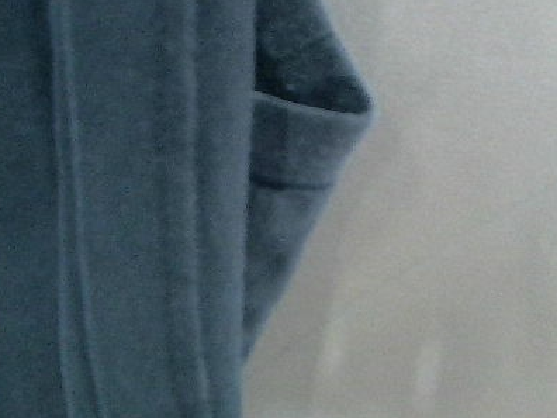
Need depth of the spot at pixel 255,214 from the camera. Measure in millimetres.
~128 millimetres

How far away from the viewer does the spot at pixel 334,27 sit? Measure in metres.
~0.134 metres

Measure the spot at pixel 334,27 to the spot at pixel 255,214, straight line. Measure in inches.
~1.7 inches

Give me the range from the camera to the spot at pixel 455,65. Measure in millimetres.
~139 millimetres

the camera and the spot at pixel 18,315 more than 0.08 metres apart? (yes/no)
Yes

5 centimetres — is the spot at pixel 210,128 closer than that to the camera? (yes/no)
No

